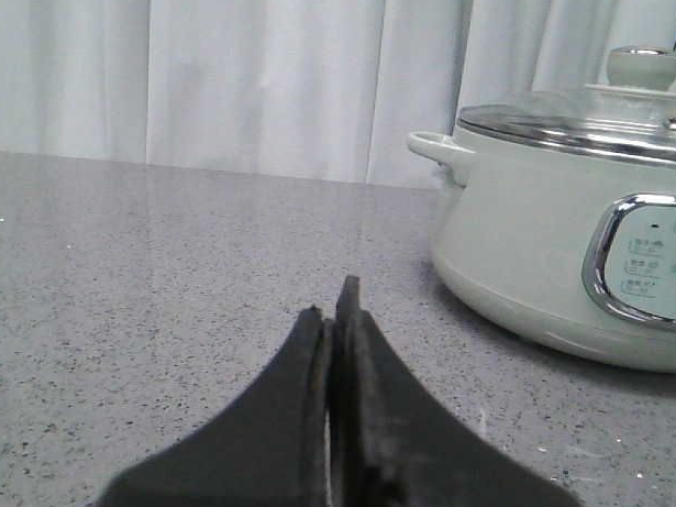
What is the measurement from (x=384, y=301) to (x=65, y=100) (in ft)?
1.914

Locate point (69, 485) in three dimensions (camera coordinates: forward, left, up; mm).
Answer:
(219, 105, -91)

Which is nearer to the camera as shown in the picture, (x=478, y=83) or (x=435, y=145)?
(x=435, y=145)

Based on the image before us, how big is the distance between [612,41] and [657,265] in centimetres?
56.7

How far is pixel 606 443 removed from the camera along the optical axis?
0.271 meters

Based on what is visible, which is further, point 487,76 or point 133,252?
point 487,76

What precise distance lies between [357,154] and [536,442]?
0.563m

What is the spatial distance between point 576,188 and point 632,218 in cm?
3.2

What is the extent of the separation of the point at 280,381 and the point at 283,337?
0.843 ft

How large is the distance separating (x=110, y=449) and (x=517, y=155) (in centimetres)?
26.3

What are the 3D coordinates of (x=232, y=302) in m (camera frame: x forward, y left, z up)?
(0.381, 0.074, -0.034)

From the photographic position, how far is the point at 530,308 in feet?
1.077

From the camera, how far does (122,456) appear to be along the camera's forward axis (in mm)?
235

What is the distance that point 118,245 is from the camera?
46.7cm

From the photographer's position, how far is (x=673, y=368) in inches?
12.48

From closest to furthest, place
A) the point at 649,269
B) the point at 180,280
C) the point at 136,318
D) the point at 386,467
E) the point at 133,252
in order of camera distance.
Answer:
the point at 386,467, the point at 649,269, the point at 136,318, the point at 180,280, the point at 133,252

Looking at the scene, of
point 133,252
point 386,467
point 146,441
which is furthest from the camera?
point 133,252

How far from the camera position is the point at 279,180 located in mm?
753

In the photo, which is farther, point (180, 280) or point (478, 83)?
point (478, 83)

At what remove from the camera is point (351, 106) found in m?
0.747

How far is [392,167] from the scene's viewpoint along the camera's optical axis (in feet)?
2.561

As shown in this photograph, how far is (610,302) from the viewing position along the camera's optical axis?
0.981ft

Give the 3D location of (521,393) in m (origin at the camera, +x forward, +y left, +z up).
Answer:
(0.305, -0.102, -0.077)
